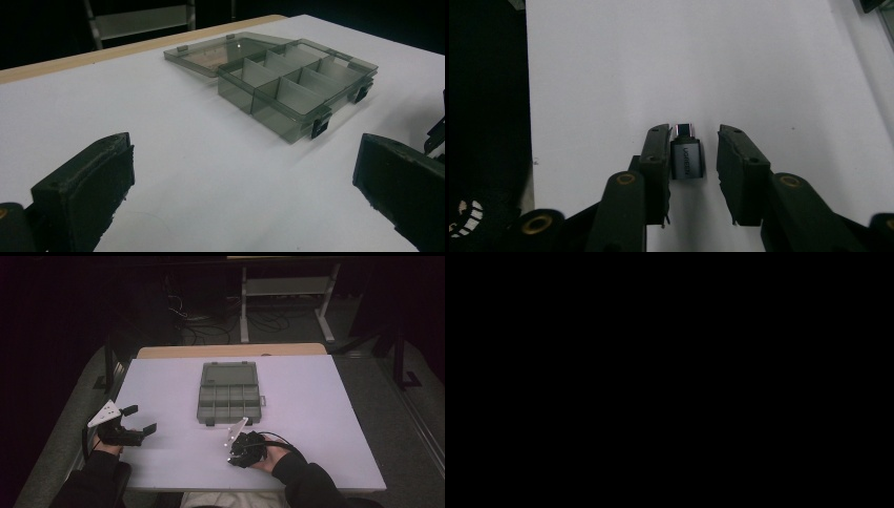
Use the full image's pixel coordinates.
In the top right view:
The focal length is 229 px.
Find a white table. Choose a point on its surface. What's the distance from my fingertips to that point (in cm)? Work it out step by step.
Where the fingertips would meet: pixel (689, 139), depth ~ 11.2 cm
White table: pixel (711, 63), depth ~ 12.3 cm
Forward = object depth - fingertip depth = 12.3 - 11.2 = 1.1 cm
Right of the fingertips ~ 1.3 cm
Down from the fingertips ~ -4.0 cm
Total distance = sqrt(forward**2 + right**2 + down**2) = sqrt(1.1**2 + 1.3**2 + (-4.0)**2) = 4.3 cm
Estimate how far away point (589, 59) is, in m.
0.126
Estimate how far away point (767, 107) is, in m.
0.117
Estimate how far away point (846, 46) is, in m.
0.123
